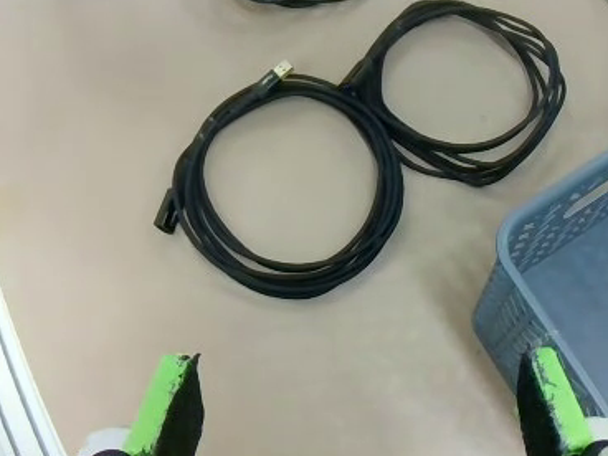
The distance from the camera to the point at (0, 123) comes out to 48.1 cm.
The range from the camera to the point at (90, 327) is 40.6 cm.
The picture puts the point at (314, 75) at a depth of 47.9 cm.
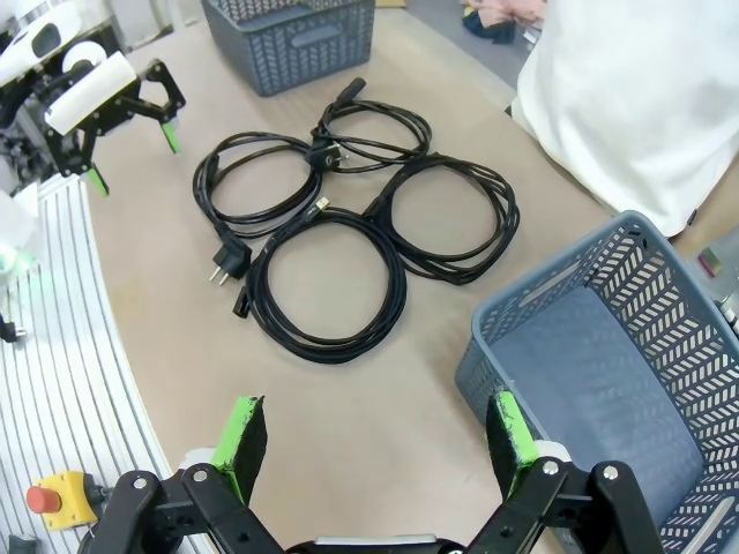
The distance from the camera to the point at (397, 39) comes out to 66.9 cm.
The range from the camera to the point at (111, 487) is 44.8 cm.
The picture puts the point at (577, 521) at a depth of 8.6 cm.
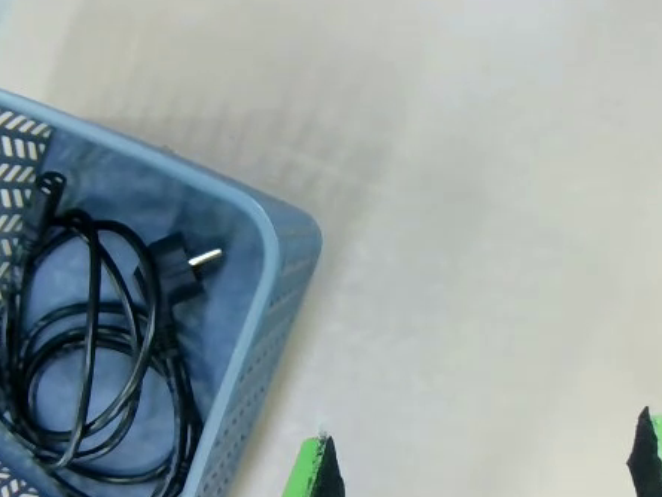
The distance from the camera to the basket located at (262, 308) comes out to 18.1 cm.
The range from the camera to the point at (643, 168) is 26.9 cm.
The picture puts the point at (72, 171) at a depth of 32.6 cm.
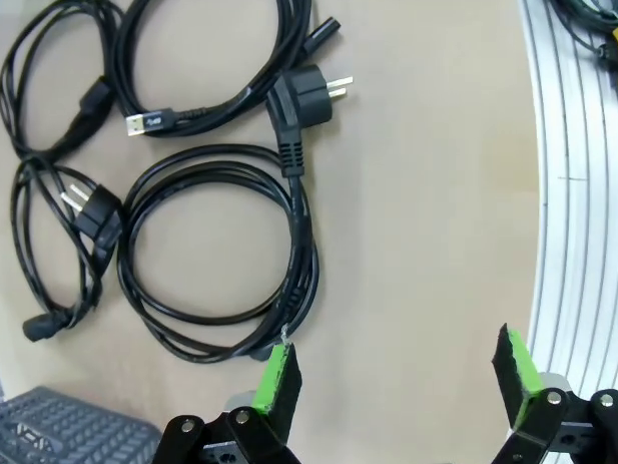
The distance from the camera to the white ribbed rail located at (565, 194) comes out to 32.8 cm.
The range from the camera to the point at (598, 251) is 32.6 cm.
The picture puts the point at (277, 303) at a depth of 22.5 cm.
